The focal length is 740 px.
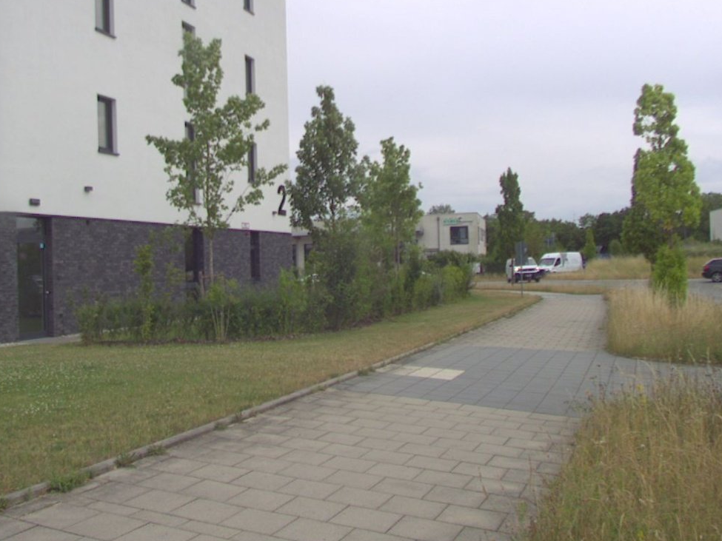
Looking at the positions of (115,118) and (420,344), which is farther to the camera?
(115,118)

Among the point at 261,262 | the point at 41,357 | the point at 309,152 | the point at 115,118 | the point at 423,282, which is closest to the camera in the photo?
the point at 41,357

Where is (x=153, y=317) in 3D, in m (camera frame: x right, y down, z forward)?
(-4.05, 0.91, 14.07)

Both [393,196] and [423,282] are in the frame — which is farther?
[393,196]

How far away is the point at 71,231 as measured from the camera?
17607 mm

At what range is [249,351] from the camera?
1238 centimetres

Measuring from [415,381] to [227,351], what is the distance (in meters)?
4.08

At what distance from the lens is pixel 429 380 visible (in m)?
9.64

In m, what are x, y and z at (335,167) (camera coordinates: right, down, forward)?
(-0.75, -2.90, 21.54)

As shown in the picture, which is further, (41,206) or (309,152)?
(309,152)

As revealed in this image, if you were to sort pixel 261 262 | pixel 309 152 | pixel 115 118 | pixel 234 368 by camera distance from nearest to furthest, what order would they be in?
pixel 234 368 < pixel 115 118 < pixel 309 152 < pixel 261 262

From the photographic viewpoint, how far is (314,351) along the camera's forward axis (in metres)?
12.2

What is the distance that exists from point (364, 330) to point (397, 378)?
271 inches

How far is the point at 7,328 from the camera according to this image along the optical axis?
15560mm

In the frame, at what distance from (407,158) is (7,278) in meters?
16.8

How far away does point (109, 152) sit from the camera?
1941 centimetres

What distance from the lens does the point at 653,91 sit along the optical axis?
19888mm

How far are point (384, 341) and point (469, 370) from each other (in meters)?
3.43

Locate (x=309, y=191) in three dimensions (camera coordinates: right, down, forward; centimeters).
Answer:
(-151, -221, 2113)

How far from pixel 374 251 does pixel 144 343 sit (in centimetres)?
716

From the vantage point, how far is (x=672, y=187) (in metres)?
19.9

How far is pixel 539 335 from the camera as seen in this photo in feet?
54.1

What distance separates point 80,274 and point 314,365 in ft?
32.7
